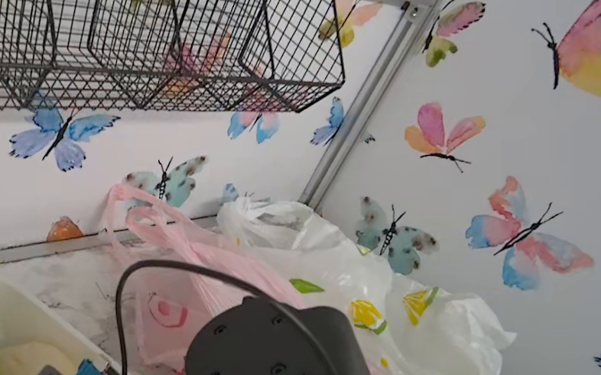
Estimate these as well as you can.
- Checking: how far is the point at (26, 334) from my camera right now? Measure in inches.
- 18in.
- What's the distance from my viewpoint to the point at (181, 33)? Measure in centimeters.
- 57cm.
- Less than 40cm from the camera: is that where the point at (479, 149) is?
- No.
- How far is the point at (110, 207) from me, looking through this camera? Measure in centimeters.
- 67cm.
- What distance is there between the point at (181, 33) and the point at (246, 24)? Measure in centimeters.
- 9cm.
